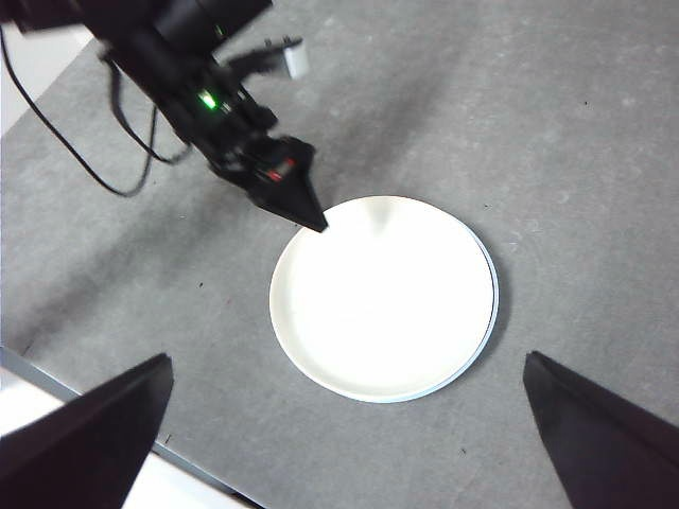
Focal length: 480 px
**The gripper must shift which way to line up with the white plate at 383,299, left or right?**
Right

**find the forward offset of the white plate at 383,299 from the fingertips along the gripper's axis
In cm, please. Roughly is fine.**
31cm

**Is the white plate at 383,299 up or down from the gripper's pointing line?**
Down

